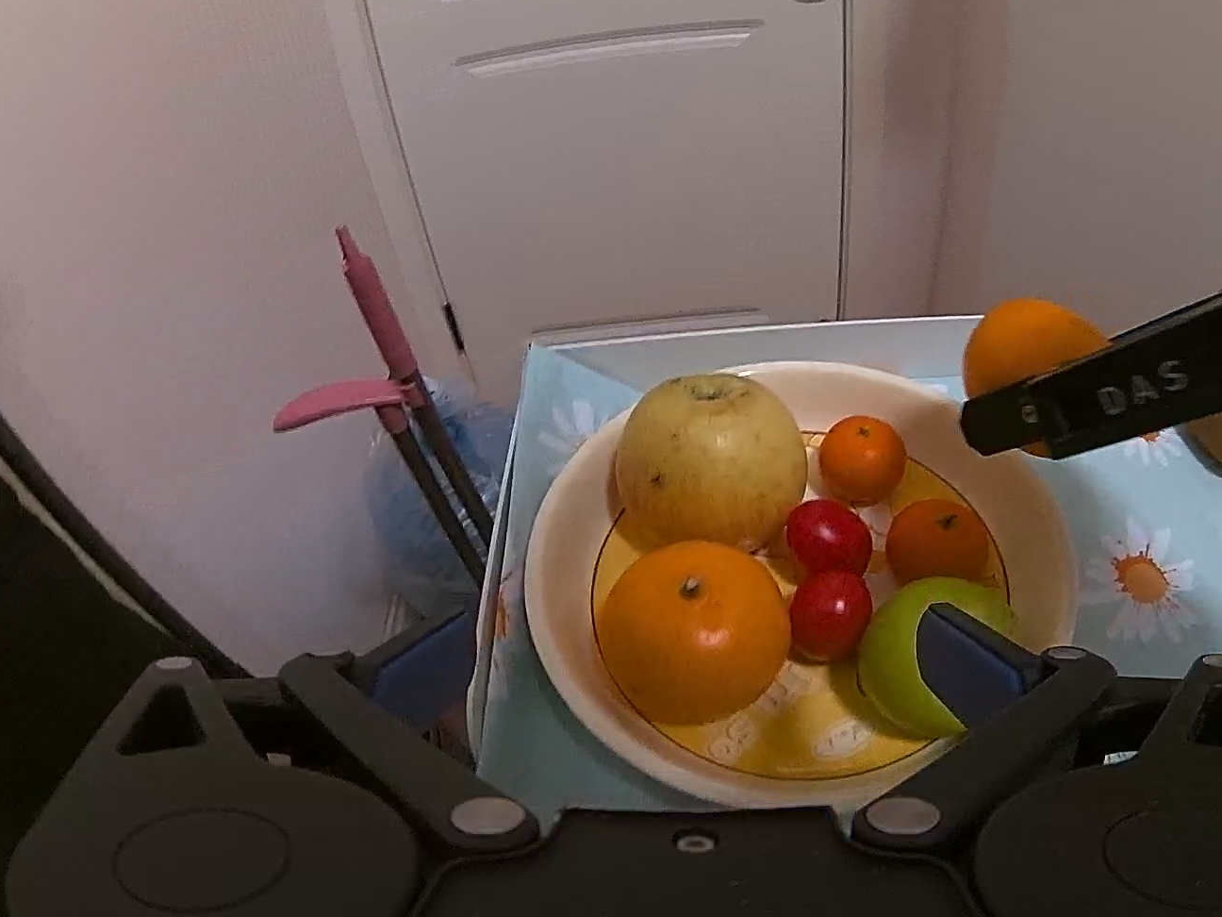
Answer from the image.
the orange at (x=692, y=627) grip opening	6 cm.
the orange at (x=692, y=627)–the green apple at (x=891, y=679) distance	6 cm.
further back: the large pale yellow fruit at (x=713, y=461) or the green apple at (x=891, y=679)	The large pale yellow fruit.
Euclidean distance the small red fruit at (x=833, y=607) to the large pale yellow fruit at (x=713, y=461)	6 cm.
